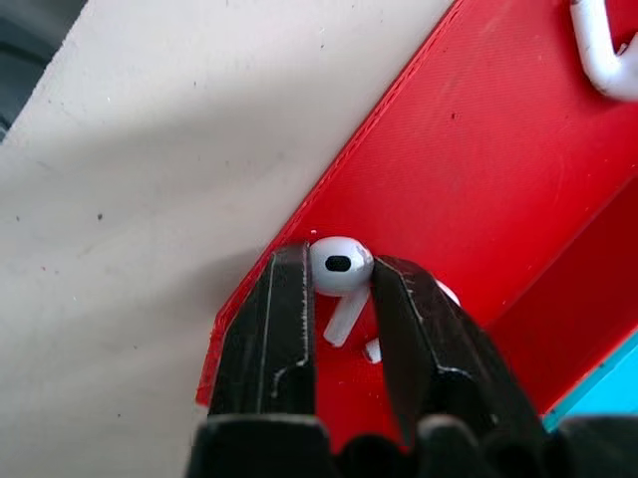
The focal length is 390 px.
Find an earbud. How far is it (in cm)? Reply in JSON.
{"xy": [342, 264], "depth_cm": 9.5}
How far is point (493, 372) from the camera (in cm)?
6.1
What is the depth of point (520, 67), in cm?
9.8
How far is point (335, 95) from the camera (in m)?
0.10
